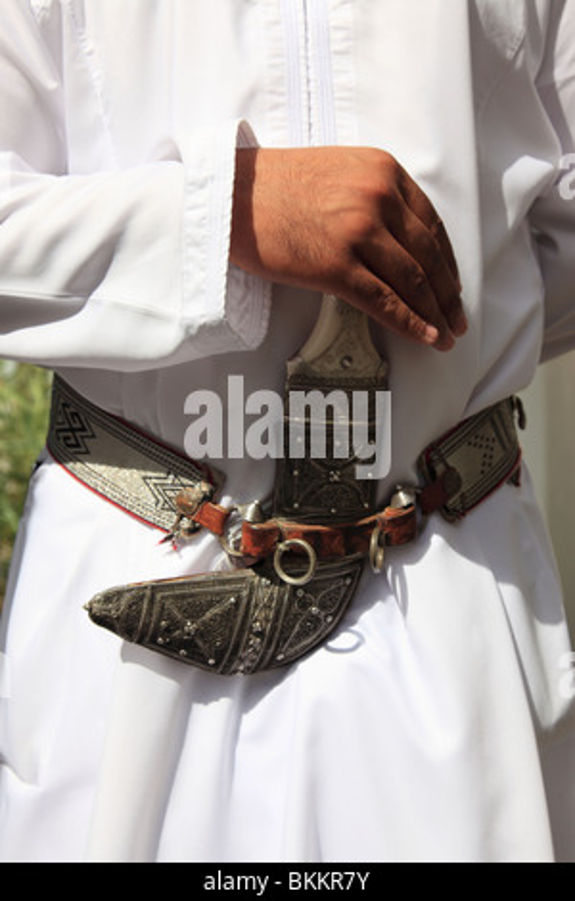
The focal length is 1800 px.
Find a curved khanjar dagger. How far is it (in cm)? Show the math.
Position in the image: (303, 497)
Edges: (200, 666), (368, 324)
Apparent span = sqrt((368 - 200)**2 + (666 - 324)**2) = 381 px
True span ~ 26.0 cm
Distance from the camera = focal length * true span / apparent span = 1800 * 26.0 / 381 = 122.8 cm
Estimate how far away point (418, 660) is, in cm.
123.5
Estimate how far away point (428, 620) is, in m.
1.239
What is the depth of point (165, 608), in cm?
121.5
